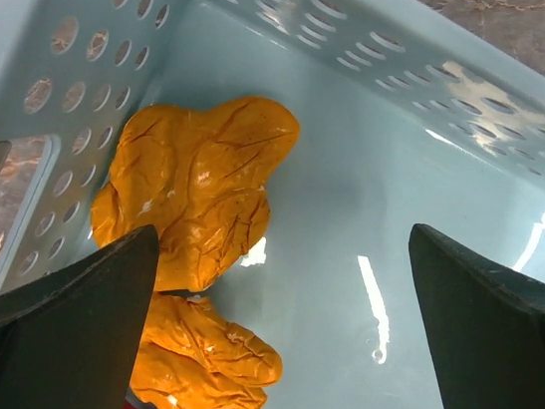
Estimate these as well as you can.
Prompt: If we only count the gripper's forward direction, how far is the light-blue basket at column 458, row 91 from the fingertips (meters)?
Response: Ignoring sideways offset, the light-blue basket at column 458, row 91 is ahead of the fingertips along the gripper's axis by 0.006 m.

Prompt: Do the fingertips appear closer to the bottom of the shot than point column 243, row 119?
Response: Yes.

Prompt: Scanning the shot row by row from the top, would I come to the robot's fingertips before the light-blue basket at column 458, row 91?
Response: No.

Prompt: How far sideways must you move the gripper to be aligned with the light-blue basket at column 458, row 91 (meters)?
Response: To line the gripper up with the light-blue basket at column 458, row 91, it needs to move 0.045 m to the right.

